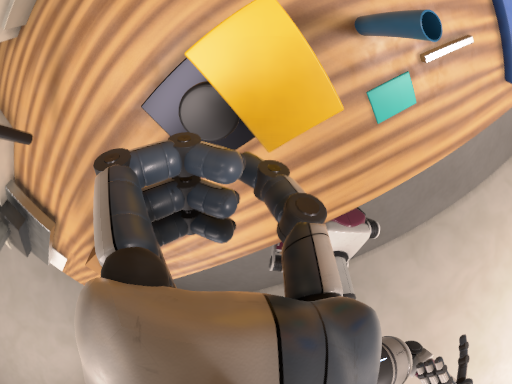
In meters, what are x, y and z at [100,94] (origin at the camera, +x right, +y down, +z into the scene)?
(-0.253, -0.159, 0.226)

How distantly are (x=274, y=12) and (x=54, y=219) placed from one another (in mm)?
846

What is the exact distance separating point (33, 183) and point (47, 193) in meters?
0.07

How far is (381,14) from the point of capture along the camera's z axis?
0.12m

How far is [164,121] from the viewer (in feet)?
0.68

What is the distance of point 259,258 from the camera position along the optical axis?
188.5cm

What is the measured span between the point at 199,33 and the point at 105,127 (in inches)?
8.83

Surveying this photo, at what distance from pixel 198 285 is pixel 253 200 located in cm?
250.3

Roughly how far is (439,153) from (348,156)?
0.785 feet

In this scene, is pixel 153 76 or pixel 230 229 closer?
pixel 230 229

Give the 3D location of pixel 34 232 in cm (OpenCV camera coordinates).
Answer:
(-88.2, 16.1, 42.1)

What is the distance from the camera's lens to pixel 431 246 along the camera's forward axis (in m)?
1.42

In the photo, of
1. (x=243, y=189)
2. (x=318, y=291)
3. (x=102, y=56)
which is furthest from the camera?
(x=243, y=189)

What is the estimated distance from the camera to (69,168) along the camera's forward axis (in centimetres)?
31.6

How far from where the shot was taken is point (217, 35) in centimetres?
9.7

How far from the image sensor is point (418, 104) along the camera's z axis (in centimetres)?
23.6

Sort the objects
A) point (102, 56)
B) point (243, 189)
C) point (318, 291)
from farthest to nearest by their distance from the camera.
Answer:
1. point (243, 189)
2. point (102, 56)
3. point (318, 291)

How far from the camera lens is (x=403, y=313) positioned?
1.24 m

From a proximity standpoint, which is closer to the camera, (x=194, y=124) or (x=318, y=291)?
(x=318, y=291)

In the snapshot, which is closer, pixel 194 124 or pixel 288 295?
pixel 288 295

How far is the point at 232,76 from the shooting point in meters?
0.12

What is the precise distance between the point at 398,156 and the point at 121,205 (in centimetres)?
41.0

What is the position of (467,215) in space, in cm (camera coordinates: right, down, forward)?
(225.9, 25.1, 124.6)
